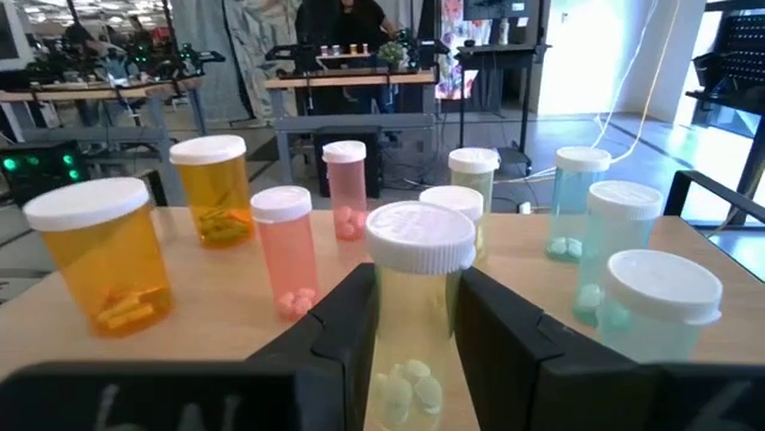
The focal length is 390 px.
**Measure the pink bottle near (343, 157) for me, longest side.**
6.5 centimeters.

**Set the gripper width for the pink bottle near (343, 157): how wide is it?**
2.3 centimeters.

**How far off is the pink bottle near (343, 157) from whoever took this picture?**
24.0 centimeters.

